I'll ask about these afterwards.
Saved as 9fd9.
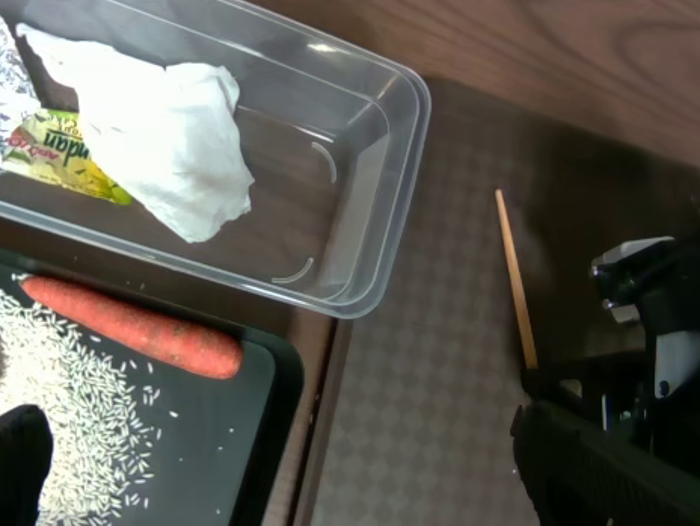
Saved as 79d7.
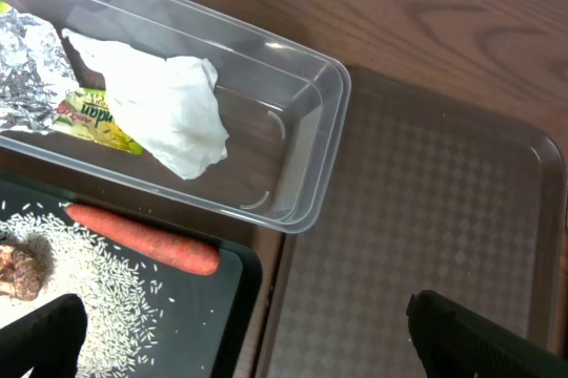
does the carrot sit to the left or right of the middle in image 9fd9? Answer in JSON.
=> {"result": "left"}
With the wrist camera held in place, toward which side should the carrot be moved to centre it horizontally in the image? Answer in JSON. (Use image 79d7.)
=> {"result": "right"}
